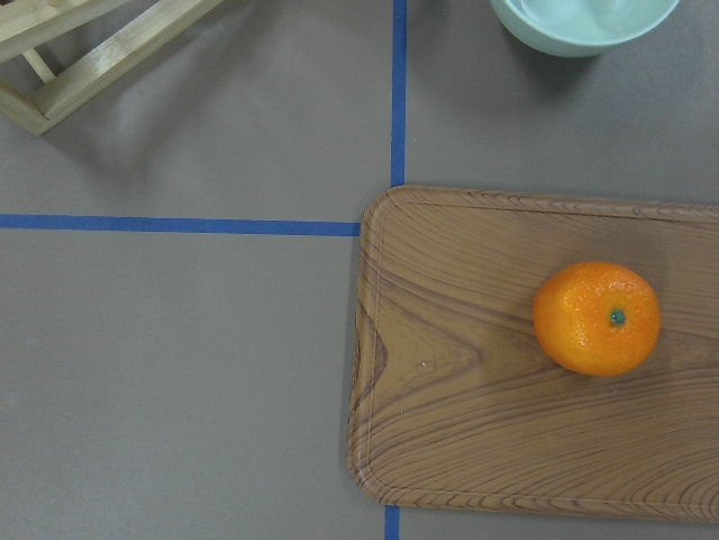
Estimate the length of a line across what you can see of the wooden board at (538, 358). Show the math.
Physical span ~ 21.3 cm
Endpoints: (530, 512), (548, 198)
Span in the image = sqrt((548 - 530)**2 + (512 - 198)**2) = 315 px
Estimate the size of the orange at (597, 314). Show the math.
Physical span ~ 6.9 cm
Endpoints: (597, 262), (597, 376)
Span in the image = 376 - 262 = 114 px
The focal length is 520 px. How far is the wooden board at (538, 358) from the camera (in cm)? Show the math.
Depth = focal length * physical span / span in the image = 520 * 21.3 / 315 = 35.2 cm
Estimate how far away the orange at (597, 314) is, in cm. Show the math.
Depth = focal length * physical span / span in the image = 520 * 6.9 / 114 = 31.5 cm
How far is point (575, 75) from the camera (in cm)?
38.3
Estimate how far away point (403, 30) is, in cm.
38.4
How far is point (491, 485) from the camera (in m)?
0.35
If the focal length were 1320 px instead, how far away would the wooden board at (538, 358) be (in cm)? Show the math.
Depth = focal length * physical span / span in the image = 1320 * 21.3 / 315 = 89.3 cm
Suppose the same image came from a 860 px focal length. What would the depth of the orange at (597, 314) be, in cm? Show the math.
Depth = focal length * physical span / span in the image = 860 * 6.9 / 114 = 52.1 cm
